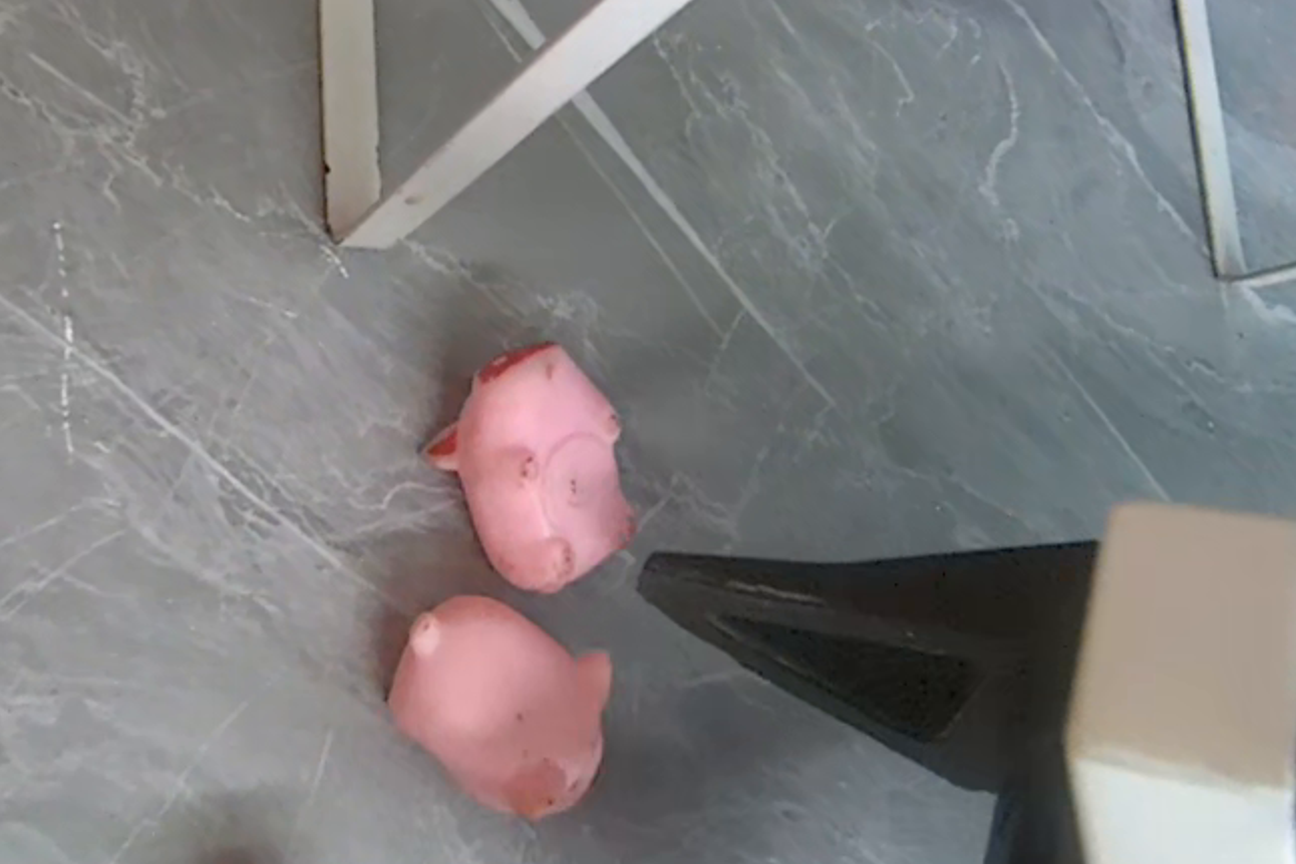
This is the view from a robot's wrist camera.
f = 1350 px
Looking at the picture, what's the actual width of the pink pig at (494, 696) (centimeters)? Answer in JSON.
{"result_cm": 4.2}
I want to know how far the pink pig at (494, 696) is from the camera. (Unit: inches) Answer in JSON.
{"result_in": 9.8}
